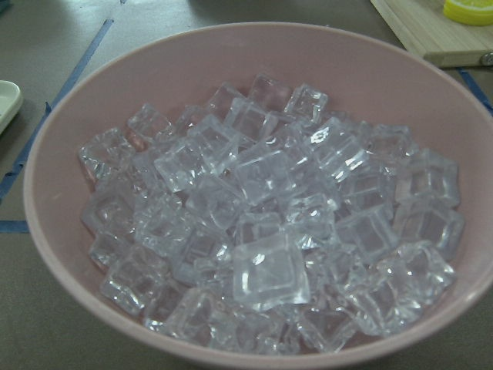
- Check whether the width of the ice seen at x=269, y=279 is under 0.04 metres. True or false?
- true
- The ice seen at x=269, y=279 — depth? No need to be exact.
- 14 centimetres
